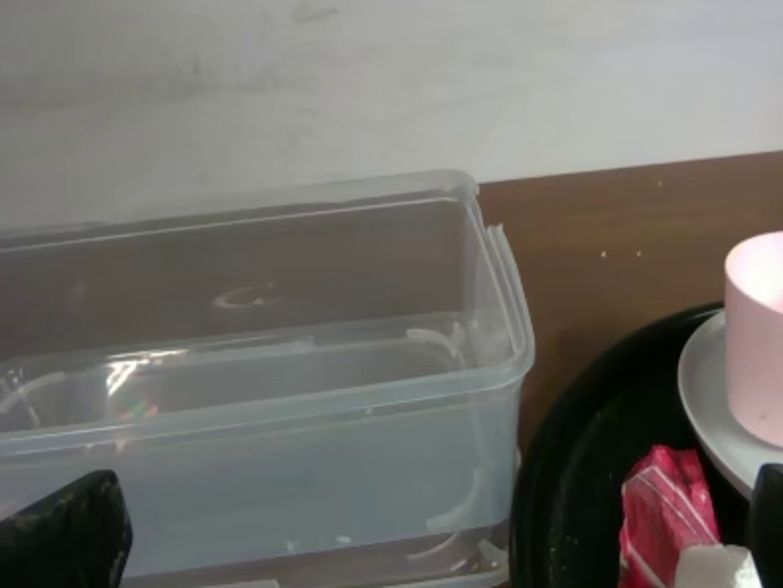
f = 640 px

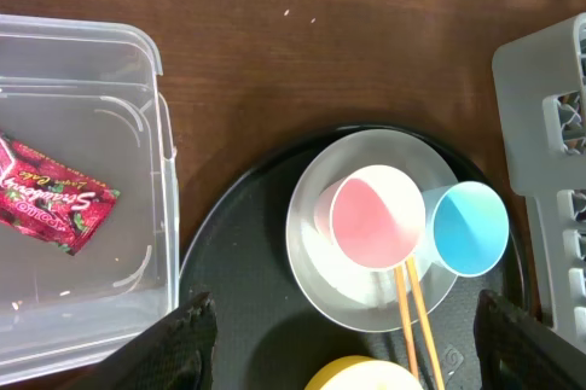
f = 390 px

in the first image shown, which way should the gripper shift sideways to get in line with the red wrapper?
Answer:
right
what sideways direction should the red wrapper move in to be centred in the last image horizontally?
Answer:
right
